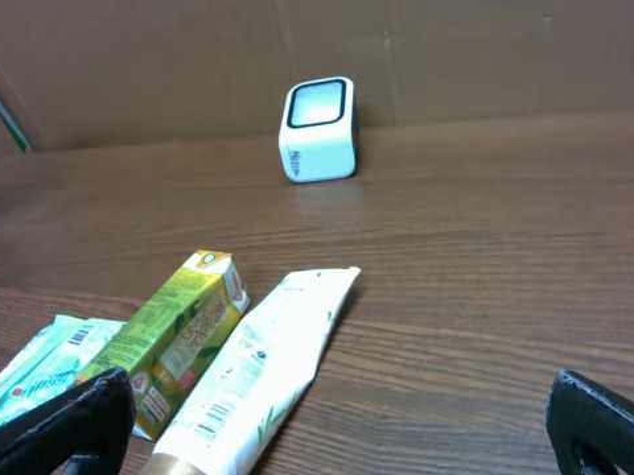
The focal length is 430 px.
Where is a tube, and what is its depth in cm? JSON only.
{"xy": [258, 376], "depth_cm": 27.2}
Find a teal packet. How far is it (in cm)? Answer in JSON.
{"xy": [35, 378], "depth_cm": 31.8}
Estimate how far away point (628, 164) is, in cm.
43.5
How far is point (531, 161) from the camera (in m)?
0.475
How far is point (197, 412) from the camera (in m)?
0.239
